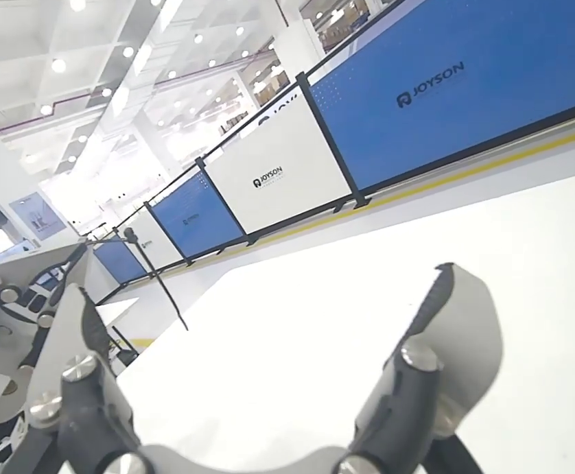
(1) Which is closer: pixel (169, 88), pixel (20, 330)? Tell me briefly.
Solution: pixel (20, 330)
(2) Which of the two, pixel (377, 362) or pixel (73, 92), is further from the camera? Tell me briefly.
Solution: Farther: pixel (73, 92)
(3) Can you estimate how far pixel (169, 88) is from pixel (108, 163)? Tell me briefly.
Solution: Just about 217 centimeters.
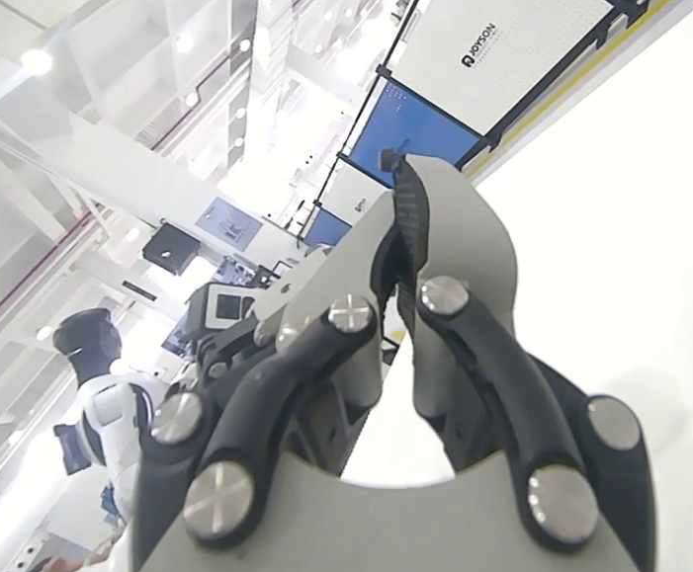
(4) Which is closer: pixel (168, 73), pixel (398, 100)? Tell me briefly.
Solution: pixel (398, 100)
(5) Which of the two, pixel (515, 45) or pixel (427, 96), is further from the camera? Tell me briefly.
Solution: Farther: pixel (427, 96)
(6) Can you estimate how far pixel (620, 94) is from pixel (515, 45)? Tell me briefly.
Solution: Just about 226 centimeters.
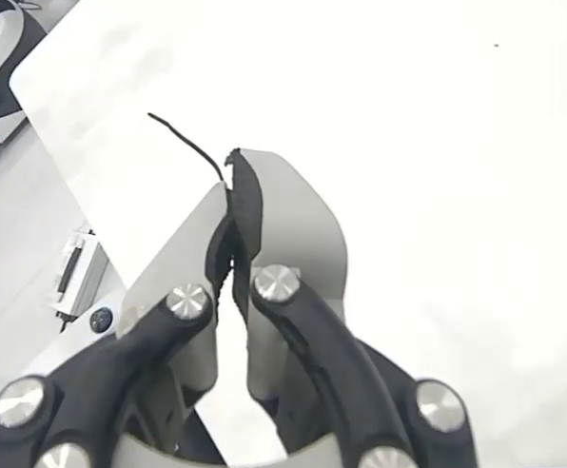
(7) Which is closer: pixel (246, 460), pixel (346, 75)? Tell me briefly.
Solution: pixel (246, 460)
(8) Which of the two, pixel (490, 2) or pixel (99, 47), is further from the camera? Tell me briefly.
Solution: Farther: pixel (99, 47)
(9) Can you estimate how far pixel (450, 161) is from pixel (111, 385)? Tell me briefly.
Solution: Just about 30 centimeters.
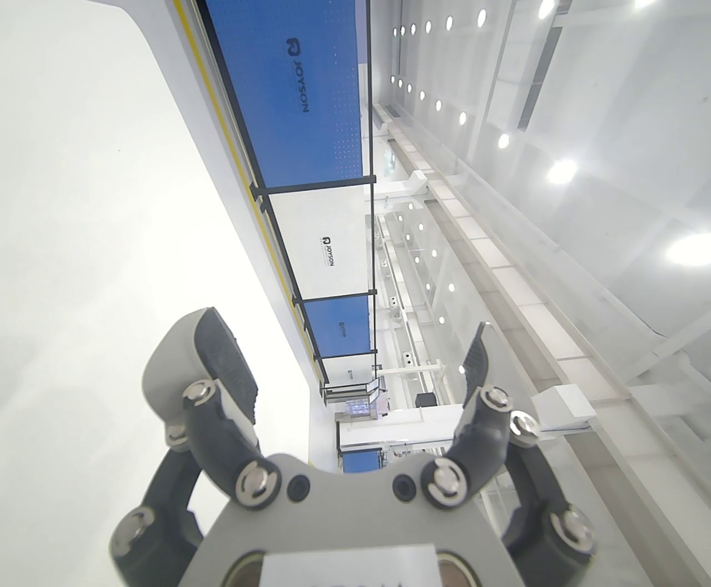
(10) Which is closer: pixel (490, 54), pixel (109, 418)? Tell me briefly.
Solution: pixel (109, 418)
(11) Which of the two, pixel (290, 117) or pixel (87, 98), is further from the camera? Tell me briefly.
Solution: Farther: pixel (290, 117)
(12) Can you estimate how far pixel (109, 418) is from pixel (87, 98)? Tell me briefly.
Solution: Just about 27 centimeters.
